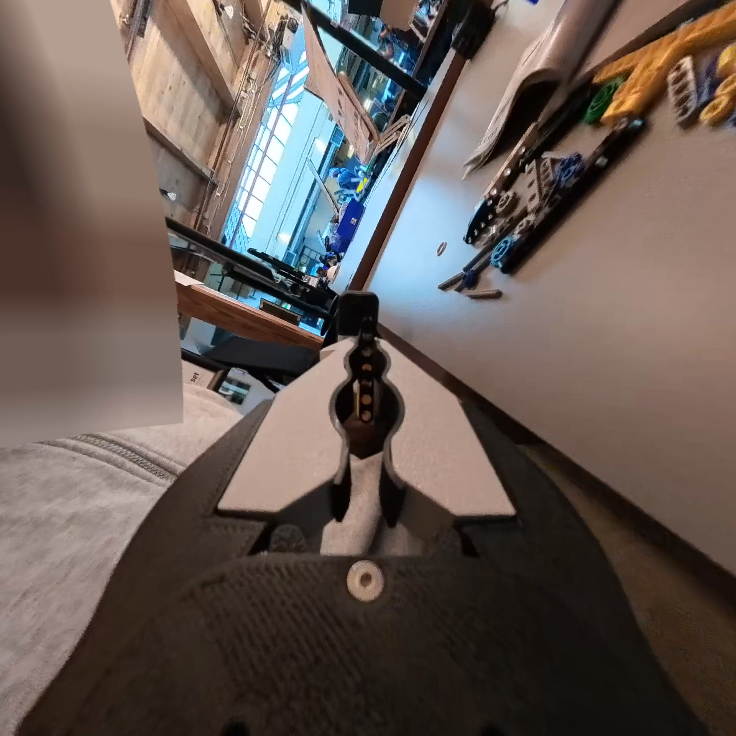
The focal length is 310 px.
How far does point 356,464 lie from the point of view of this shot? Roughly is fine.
0.26 m.
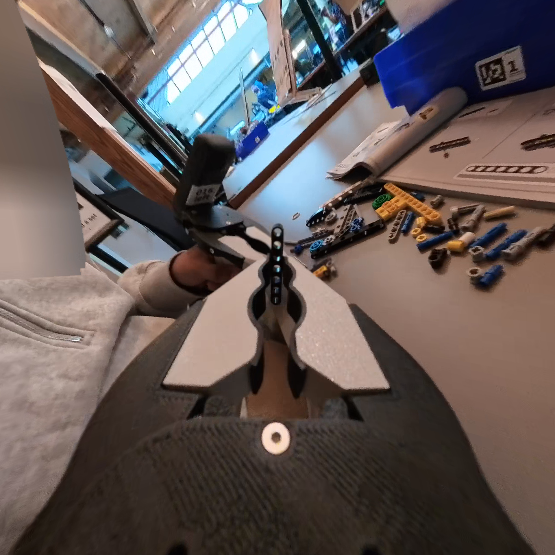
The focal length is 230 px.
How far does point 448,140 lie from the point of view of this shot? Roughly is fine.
0.25 m.
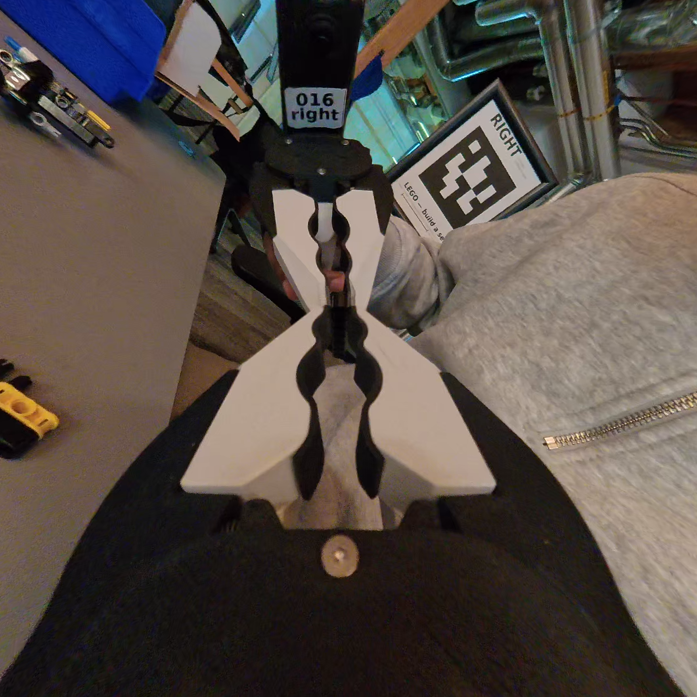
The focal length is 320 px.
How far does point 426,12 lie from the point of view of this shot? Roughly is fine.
2.15 m.
